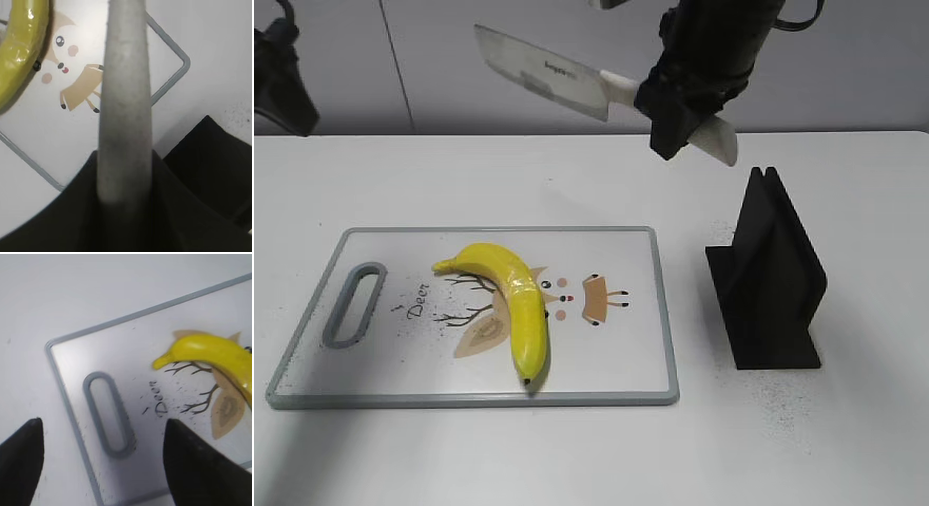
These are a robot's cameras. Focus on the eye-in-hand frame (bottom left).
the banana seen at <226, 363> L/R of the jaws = Right.
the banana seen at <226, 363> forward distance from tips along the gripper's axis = 0.18 meters.
